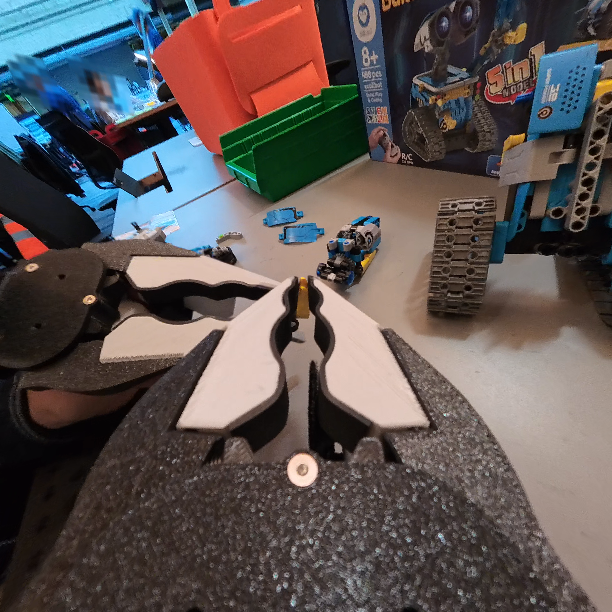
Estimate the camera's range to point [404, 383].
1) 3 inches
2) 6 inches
1)
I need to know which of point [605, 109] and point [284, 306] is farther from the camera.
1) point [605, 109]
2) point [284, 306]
1)
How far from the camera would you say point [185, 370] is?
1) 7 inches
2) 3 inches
2)
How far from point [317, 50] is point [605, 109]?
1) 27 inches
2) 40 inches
1)
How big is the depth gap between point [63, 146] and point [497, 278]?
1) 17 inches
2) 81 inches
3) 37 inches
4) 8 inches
2)
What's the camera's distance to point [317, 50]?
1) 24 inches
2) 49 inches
1)
